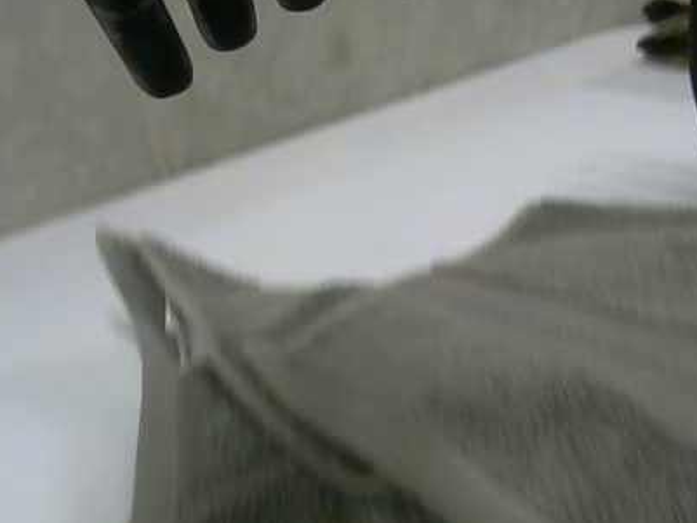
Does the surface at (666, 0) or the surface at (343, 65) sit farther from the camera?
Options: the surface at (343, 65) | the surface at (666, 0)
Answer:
the surface at (343, 65)
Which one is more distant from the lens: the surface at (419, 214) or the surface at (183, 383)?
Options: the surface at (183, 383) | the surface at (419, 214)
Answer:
the surface at (419, 214)
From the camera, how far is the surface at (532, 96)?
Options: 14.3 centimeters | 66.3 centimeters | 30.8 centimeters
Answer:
66.3 centimeters
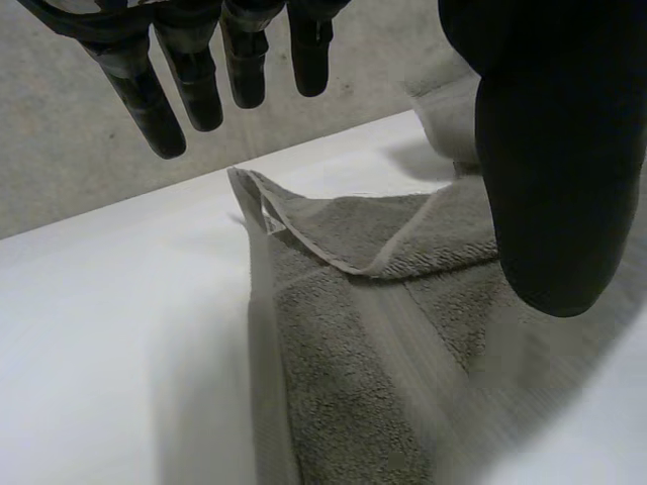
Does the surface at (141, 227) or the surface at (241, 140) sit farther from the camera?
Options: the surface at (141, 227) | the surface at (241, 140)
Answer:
the surface at (241, 140)
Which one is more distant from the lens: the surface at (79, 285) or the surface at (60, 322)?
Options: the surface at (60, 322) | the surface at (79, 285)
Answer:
the surface at (79, 285)
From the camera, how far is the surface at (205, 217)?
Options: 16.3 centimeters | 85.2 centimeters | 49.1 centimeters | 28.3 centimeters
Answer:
49.1 centimeters
